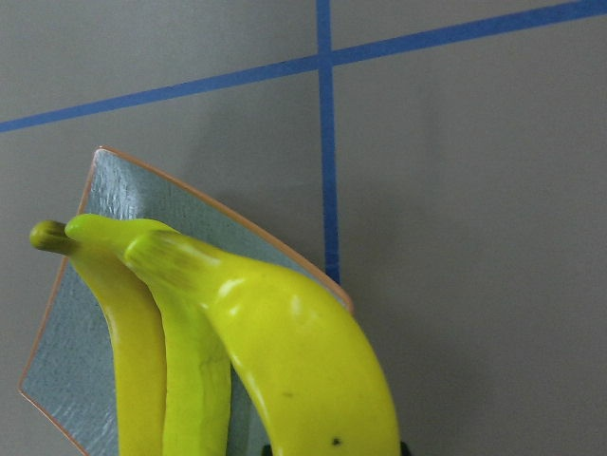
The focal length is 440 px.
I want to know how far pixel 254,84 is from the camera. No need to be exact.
32 cm.

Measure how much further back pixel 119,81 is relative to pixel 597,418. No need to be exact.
15 cm.

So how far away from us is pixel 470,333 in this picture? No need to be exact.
26 cm.

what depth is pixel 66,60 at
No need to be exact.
41 cm.

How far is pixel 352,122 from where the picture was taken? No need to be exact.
29 cm.

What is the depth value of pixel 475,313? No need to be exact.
26 cm.

